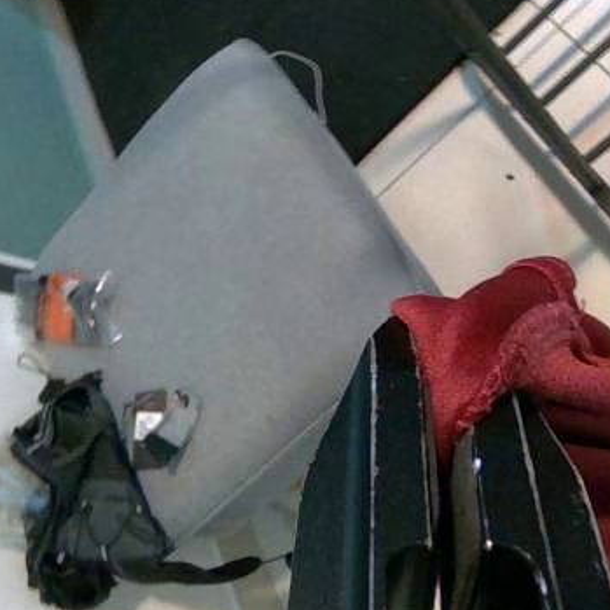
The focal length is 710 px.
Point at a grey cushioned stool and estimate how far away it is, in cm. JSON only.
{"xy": [215, 294], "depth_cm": 89.4}
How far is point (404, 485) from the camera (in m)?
0.070
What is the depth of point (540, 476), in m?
0.077
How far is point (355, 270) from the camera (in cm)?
80.1
